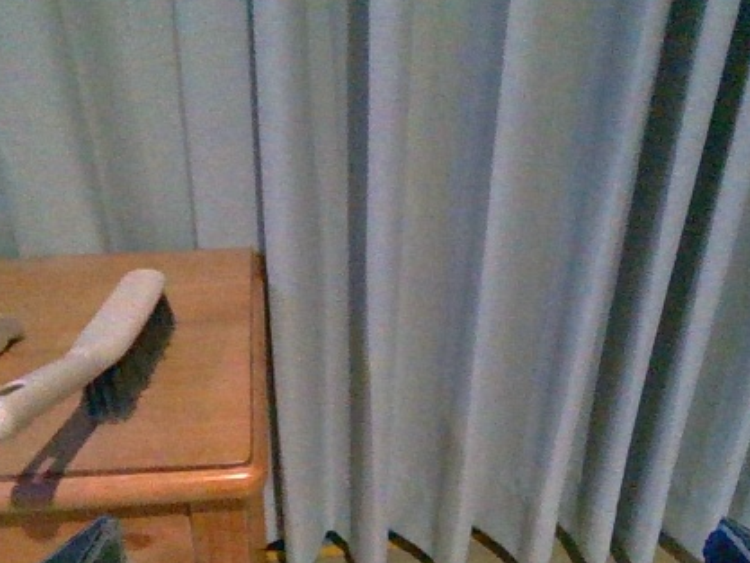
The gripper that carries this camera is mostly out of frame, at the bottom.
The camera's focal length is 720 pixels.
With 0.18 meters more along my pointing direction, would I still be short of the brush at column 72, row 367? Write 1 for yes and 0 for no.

1

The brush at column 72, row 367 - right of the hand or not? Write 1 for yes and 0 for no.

0

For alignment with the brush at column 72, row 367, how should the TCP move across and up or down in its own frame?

left by 0.178 meters, down by 0.139 meters

